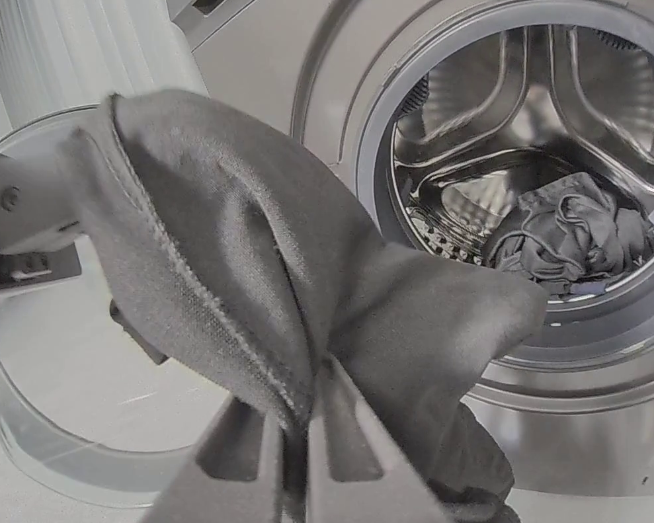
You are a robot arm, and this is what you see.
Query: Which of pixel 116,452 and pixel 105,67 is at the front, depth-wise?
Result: pixel 116,452
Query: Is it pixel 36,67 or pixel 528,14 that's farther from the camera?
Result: pixel 36,67
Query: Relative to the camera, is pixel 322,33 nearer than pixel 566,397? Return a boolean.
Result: true
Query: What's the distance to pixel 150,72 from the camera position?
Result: 41.7 in
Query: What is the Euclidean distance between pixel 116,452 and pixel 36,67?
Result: 105.9 in
